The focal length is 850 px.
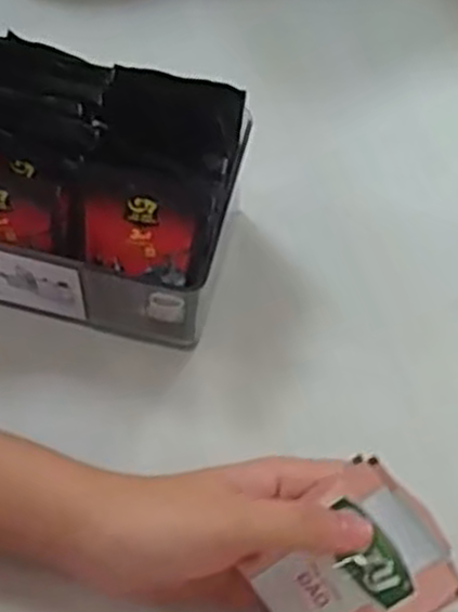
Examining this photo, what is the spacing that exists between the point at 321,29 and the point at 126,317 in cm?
27.7

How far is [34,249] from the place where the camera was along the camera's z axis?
0.42 metres

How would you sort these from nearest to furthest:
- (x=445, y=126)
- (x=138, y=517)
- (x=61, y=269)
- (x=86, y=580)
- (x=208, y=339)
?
(x=138, y=517)
(x=86, y=580)
(x=61, y=269)
(x=208, y=339)
(x=445, y=126)

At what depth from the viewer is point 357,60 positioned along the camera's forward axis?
1.923 ft

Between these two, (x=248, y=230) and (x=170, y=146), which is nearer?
(x=170, y=146)

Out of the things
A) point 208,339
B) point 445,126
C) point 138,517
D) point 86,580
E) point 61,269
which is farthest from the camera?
point 445,126

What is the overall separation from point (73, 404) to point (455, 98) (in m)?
0.33

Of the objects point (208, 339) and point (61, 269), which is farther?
point (208, 339)

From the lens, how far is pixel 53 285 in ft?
1.43

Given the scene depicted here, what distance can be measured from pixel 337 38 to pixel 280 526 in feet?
1.24

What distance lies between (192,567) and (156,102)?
0.22 meters

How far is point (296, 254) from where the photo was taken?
1.637ft

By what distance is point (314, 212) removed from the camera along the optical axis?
0.51 m

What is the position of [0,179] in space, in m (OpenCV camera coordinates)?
(-0.109, -0.060, 0.401)

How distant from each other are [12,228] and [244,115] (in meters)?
0.13

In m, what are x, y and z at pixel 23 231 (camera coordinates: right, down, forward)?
(-0.102, -0.037, 0.418)

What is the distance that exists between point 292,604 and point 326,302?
17.8cm

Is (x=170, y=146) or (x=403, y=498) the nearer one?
(x=403, y=498)

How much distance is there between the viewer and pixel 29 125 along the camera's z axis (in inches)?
16.22

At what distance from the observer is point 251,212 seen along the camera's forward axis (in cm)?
51.1

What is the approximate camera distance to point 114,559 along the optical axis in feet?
1.17

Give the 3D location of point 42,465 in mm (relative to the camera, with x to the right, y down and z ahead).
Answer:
(-82, 70, 370)

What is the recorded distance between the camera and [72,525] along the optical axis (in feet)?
1.16
